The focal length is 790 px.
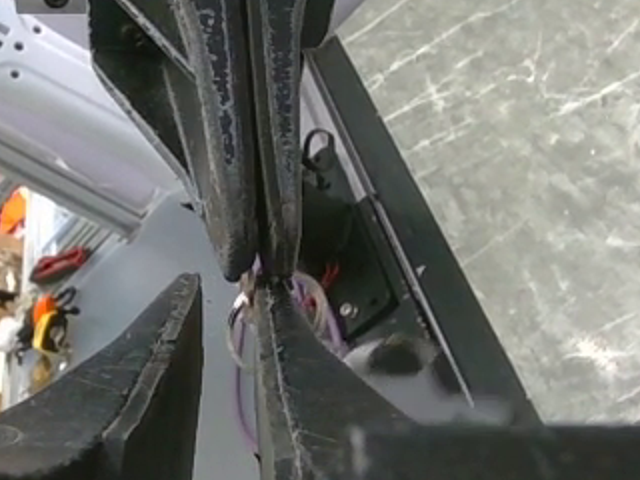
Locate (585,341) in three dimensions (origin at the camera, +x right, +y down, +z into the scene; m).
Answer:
(0.154, 0.058, 0.477)

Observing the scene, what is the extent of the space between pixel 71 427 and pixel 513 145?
537 millimetres

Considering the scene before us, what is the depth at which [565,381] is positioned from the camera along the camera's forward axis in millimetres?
475

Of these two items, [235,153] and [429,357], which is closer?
[235,153]

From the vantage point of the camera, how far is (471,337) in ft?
1.765

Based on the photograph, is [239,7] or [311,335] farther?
[239,7]

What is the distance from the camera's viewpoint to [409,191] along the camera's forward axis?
2.102 ft

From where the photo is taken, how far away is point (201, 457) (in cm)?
66.9

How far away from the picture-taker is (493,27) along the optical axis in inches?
25.67

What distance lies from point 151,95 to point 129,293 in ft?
2.422

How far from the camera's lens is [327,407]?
0.086m

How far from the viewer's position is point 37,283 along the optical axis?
105.8cm

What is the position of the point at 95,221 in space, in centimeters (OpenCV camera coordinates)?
(-27.0, -2.3, 92.8)

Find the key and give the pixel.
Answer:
[253, 285]

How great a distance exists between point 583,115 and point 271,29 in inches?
18.01

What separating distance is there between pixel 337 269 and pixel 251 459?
0.164 meters

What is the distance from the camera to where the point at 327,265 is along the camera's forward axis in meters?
0.649

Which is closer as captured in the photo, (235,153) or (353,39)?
(235,153)
